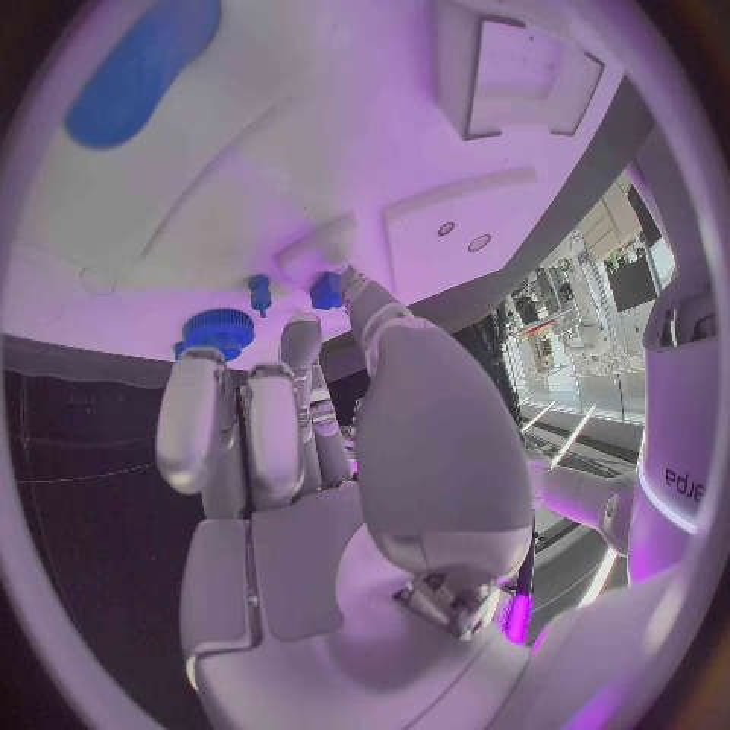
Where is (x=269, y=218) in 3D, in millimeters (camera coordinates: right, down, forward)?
(-43, -57, 85)

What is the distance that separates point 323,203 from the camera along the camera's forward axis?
0.291 ft

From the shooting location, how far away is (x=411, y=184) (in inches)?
3.57

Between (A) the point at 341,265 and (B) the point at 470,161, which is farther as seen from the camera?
(A) the point at 341,265

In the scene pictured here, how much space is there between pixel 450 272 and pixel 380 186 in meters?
0.131

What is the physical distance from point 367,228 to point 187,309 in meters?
0.133

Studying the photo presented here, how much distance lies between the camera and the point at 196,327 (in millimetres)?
126

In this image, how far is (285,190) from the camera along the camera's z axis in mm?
75

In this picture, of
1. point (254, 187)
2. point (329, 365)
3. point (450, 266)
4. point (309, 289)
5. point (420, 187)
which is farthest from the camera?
point (329, 365)

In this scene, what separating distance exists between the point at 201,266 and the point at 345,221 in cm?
8.5

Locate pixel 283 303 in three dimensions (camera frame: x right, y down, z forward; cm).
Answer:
(-6.2, -4.1, 16.3)

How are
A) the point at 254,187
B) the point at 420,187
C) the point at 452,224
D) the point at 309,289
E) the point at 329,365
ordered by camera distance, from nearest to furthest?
the point at 254,187, the point at 420,187, the point at 452,224, the point at 309,289, the point at 329,365

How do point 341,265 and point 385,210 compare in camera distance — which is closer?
point 385,210

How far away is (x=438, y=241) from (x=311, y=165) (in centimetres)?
9.9

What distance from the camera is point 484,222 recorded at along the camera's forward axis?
118 mm

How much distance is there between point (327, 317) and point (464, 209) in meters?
0.155

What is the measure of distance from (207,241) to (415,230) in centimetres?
11.8

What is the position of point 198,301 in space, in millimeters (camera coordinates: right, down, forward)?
(-111, -35, 115)

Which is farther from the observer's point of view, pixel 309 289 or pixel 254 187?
pixel 309 289

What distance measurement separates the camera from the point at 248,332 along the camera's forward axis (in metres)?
0.158

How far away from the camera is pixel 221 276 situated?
10.5cm

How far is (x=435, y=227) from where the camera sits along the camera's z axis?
0.115 m

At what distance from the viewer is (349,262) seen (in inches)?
5.08
